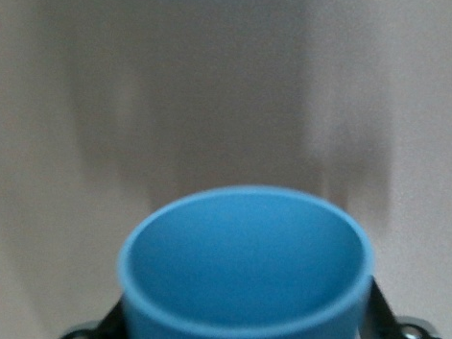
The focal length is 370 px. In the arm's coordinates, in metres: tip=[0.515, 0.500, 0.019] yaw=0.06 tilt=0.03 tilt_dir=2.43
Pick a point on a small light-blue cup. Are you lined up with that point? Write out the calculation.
Small light-blue cup: at (247, 279)
Spot straight below the gripper: (256, 287)
Gap right in the image ~ -0.003 m
Gap up in the image ~ 0.008 m
Image right, in the arm's axes = (cos(yaw), sin(yaw)) = (cos(0.06), sin(0.06)) = (0.998, 0.060)
Image up, in the arm's axes = (-sin(yaw), cos(yaw)) = (-0.060, 0.998)
Move = gap right * image right + gap up * image up = -0.003 * (0.998, 0.060) + 0.008 * (-0.060, 0.998) = (-0.003, 0.008) m
New position = tip + move = (0.515, 0.500) + (-0.003, 0.008) = (0.512, 0.508) m
Length of the move = sqrt((-0.003)**2 + 0.008**2) = 0.009 m
Lined up (within 0.02 m)? 0.009 < 0.02, so yes
